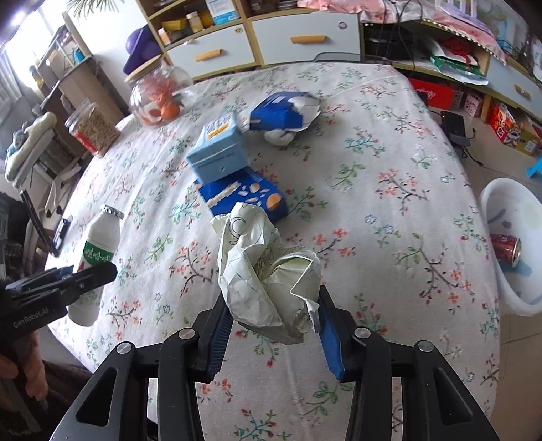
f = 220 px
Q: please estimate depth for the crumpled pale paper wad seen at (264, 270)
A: 10.5 centimeters
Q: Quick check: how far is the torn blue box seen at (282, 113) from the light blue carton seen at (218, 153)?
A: 10.2 centimeters
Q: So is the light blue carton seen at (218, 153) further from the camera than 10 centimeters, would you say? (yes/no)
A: Yes
